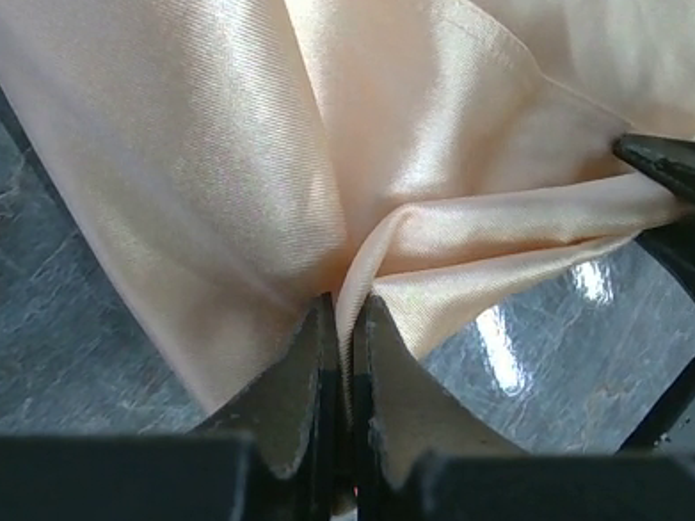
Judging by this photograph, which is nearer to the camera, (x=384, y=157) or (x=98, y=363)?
(x=98, y=363)

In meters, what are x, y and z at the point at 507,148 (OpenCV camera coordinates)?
(0.045, -0.032, 0.194)

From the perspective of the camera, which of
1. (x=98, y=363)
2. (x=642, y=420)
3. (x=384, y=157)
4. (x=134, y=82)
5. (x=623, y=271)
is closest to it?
(x=134, y=82)

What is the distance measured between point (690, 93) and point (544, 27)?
0.075m

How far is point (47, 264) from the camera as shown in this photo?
0.441ft

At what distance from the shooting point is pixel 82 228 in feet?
0.441

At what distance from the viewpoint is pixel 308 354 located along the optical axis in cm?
10.8

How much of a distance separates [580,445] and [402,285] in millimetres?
154

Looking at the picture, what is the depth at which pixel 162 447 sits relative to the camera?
0.035 metres

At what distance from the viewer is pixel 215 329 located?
15.1cm

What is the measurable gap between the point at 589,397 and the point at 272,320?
0.165m

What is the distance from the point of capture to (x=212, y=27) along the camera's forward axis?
0.128 m

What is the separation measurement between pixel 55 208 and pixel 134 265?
0.060ft

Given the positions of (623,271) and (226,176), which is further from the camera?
(623,271)

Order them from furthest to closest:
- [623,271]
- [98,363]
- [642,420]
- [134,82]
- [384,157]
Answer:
[642,420] > [623,271] > [384,157] > [98,363] > [134,82]

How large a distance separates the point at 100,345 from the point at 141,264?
0.020 meters

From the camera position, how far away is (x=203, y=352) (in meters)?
0.151

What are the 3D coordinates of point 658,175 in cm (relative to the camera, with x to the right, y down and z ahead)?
(9.0, -2.5, 19.9)

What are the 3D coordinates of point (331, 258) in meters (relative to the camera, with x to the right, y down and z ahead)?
(-0.003, -0.001, 0.153)

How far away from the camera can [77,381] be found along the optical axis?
14.5cm

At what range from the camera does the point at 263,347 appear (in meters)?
0.154

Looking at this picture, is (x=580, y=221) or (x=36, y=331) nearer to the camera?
(x=36, y=331)

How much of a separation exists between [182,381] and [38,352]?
0.102 feet
